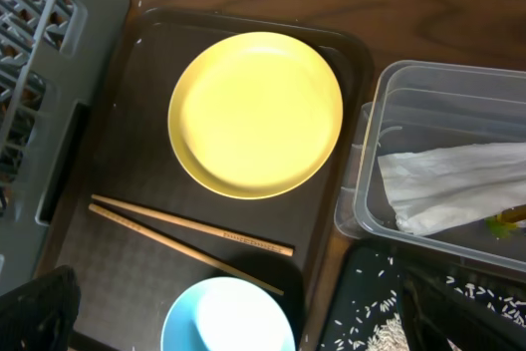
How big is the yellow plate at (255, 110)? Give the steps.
Physical size ≈ 18.7 cm
Edges: (193, 177), (317, 53)
Size in the image = √((317 − 193)² + (177 − 53)²) = 175 px
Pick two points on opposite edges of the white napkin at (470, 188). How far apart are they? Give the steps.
Physical size ≈ 7.1 cm
Edges: (466, 145), (474, 221)
Size in the image = √((474 − 466)² + (221 − 145)²) = 76 px
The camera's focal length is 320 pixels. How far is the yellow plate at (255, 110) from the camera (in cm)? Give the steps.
Distance from the camera = focal length × physical size / size in the image = 320 × 18.7 / 175 = 34.2 cm
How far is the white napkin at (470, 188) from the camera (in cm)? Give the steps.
Distance from the camera = focal length × physical size / size in the image = 320 × 7.1 / 76 = 29.9 cm
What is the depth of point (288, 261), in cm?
32.6
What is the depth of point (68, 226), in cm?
38.5
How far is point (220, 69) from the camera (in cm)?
37.7
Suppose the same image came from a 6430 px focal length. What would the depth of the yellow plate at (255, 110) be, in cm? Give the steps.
Distance from the camera = focal length × physical size / size in the image = 6430 × 18.7 / 175 = 687.1 cm
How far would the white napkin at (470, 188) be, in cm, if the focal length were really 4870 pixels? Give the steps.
Distance from the camera = focal length × physical size / size in the image = 4870 × 7.1 / 76 = 455.0 cm
